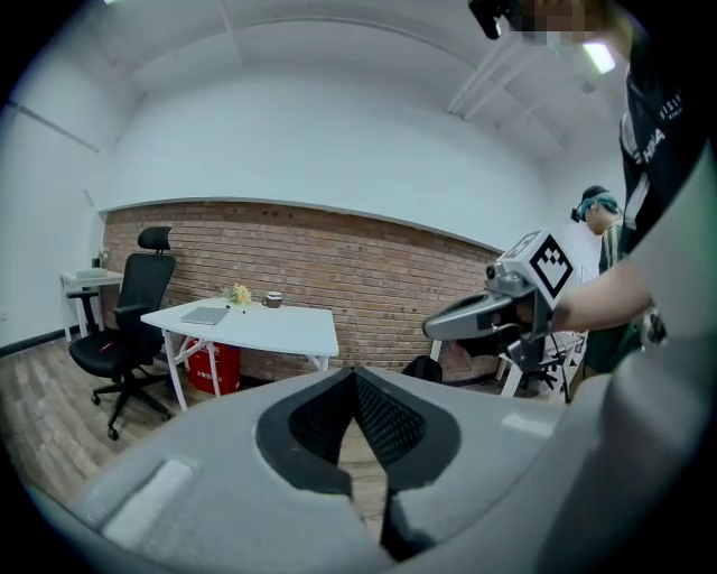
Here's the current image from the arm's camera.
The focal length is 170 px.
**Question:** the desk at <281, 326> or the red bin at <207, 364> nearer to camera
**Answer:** desk

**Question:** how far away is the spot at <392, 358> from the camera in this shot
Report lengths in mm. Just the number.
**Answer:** 1307

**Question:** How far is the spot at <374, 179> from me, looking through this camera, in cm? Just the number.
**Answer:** 107.6

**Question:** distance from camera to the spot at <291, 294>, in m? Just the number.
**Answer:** 1.161

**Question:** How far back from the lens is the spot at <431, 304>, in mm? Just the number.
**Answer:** 1332

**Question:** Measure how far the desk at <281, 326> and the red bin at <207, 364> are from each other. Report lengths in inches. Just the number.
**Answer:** 33.3

